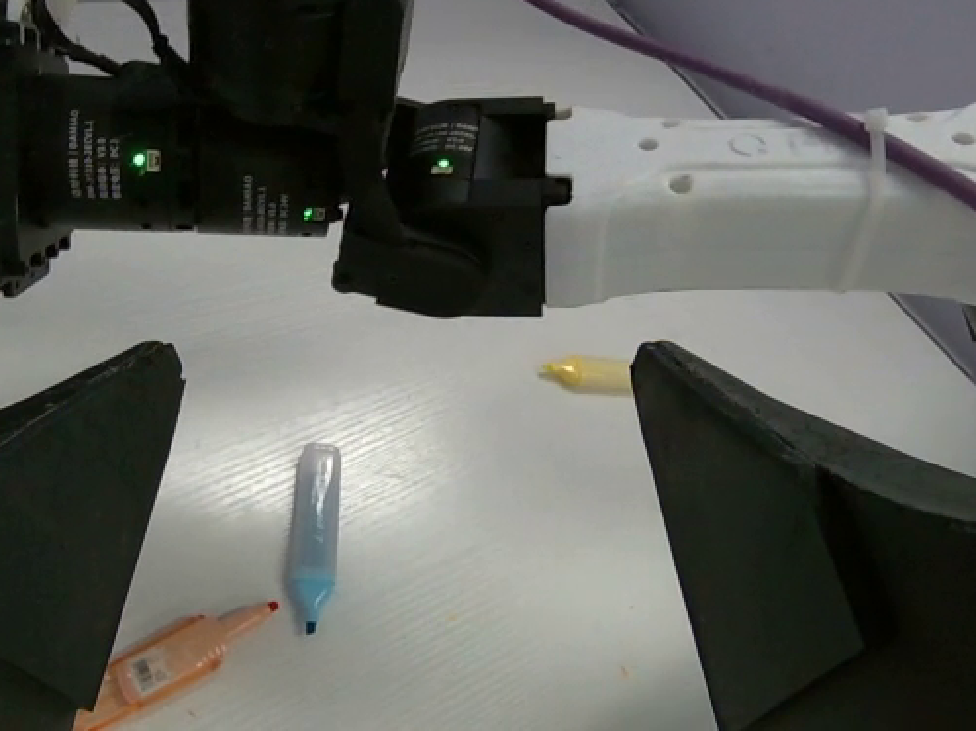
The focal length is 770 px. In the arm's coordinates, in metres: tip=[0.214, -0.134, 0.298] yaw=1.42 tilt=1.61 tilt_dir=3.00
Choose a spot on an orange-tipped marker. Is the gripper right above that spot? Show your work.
Orange-tipped marker: pixel (183, 653)
Going straight down, the gripper lands at: (225, 701)
Error right in the picture ~ -0.024 m
Error up in the picture ~ 0.016 m
Picture right, in the arm's axes = (cos(yaw), sin(yaw)) = (cos(1.42), sin(1.42)) = (0.150, 0.989)
Picture up, in the arm's axes = (-sin(yaw), cos(yaw)) = (-0.989, 0.150)
Move = error right * picture right + error up * picture up = -0.024 * (0.150, 0.989) + 0.016 * (-0.989, 0.150) = (-0.019, -0.021) m
Target = tip + move = (0.214, -0.134) + (-0.019, -0.021) = (0.195, -0.155) m
Distance to move = sqrt((-0.019)**2 + (-0.021)**2) = 0.028 m
Lined up (within 0.02 m)? 0.028 >= 0.02, so no
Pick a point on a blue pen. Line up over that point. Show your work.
Blue pen: pixel (314, 530)
Going straight down, the gripper lands at: (225, 701)
Error right in the picture ~ 0.032 m
Error up in the picture ~ 0.083 m
Picture right, in the arm's axes = (cos(yaw), sin(yaw)) = (cos(1.42), sin(1.42)) = (0.150, 0.989)
Picture up, in the arm's axes = (-sin(yaw), cos(yaw)) = (-0.989, 0.150)
Move = error right * picture right + error up * picture up = 0.032 * (0.150, 0.989) + 0.083 * (-0.989, 0.150) = (-0.077, 0.044) m
Target = tip + move = (0.214, -0.134) + (-0.077, 0.044) = (0.137, -0.090) m
Distance to move = sqrt((-0.077)**2 + 0.044**2) = 0.089 m
Lined up to begin with (within 0.02 m)? 0.089 >= 0.02, so no
